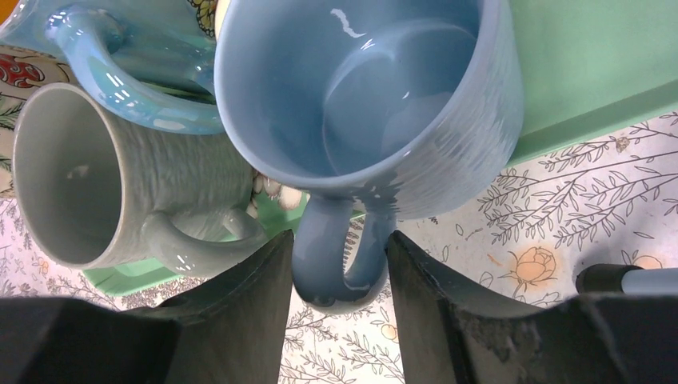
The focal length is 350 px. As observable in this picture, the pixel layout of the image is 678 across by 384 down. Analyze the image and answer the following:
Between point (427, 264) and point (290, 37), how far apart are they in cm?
10.2

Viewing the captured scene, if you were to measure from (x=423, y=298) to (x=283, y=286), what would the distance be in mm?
55

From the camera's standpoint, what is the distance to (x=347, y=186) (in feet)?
0.318

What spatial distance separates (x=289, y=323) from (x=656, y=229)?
20.5 cm

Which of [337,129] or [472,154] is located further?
[337,129]

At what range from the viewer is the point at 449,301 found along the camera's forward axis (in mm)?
74

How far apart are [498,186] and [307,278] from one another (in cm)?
11.3

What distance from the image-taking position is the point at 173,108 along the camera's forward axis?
0.472ft

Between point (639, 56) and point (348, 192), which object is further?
point (639, 56)

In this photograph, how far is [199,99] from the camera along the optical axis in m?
0.203

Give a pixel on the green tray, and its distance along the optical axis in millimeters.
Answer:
[592, 72], 152 millimeters

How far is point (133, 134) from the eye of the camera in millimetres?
156

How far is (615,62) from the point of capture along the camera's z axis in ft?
0.486

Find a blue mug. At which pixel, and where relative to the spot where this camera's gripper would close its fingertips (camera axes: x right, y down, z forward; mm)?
[368, 88], offset (13, -70, 16)

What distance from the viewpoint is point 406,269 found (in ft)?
0.348

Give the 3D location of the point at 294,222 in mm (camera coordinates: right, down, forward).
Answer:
(-30, 16, 217)

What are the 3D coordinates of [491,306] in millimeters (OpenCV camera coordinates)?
(30, 22, 70)

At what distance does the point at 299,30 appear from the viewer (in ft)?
0.456

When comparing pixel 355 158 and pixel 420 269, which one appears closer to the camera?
pixel 420 269
